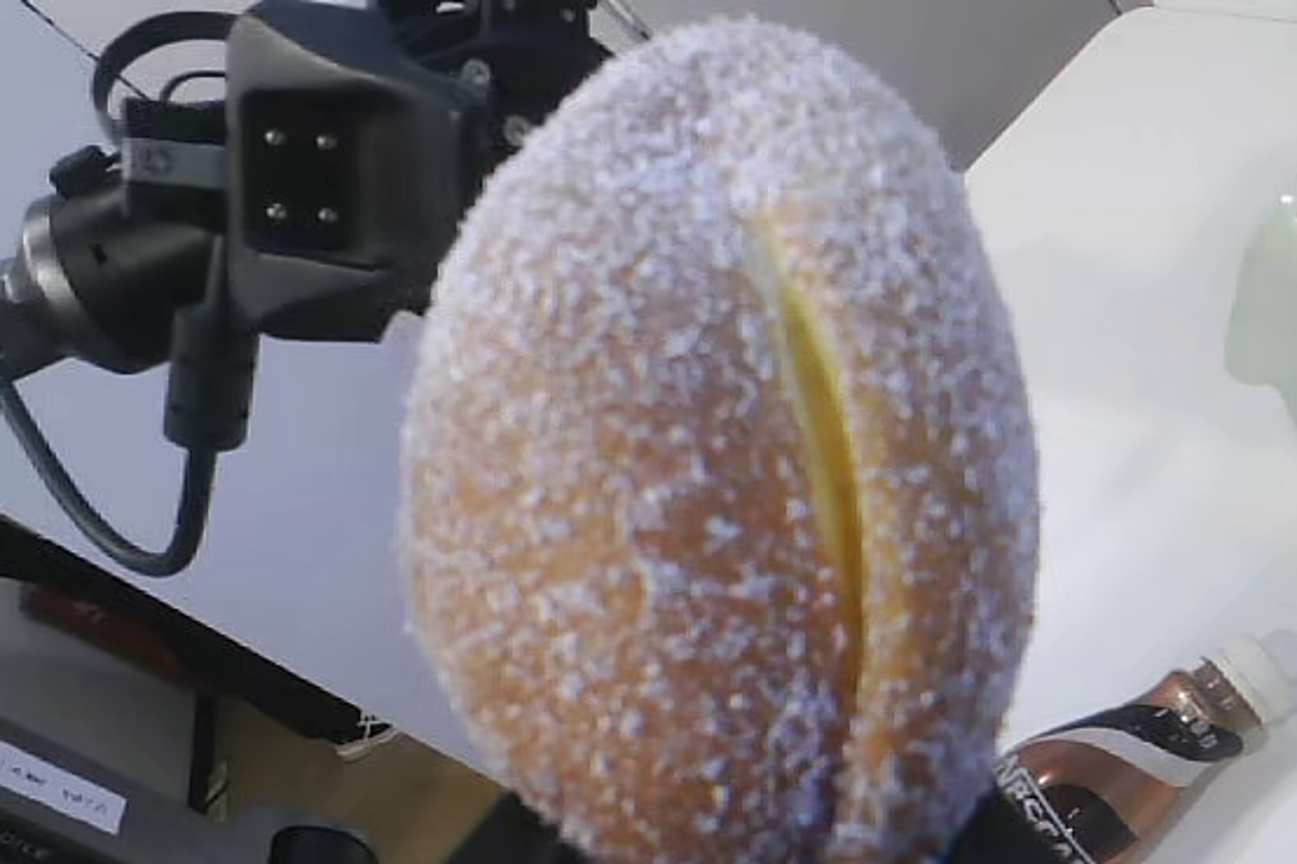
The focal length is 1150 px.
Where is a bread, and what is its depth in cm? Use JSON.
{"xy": [719, 457], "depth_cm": 8.1}
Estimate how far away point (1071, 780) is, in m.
0.430
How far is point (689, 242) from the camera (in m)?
0.085
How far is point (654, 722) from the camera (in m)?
0.081
